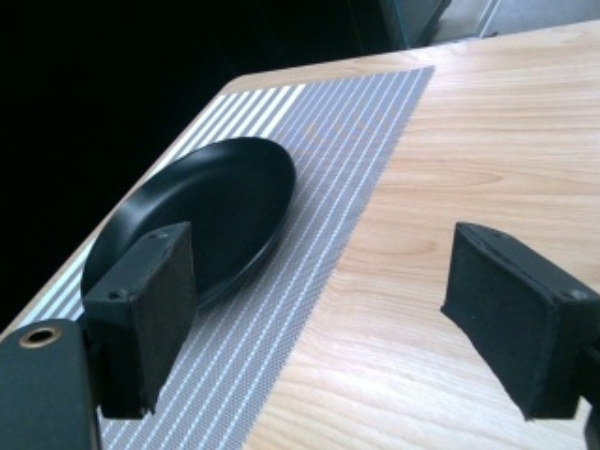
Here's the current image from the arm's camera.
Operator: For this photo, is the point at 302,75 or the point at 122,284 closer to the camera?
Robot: point at 122,284
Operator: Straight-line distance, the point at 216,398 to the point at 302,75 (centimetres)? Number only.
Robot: 38.6
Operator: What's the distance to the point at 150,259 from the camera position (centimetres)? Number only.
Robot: 7.9
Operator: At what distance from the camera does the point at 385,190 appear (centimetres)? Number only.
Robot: 30.7
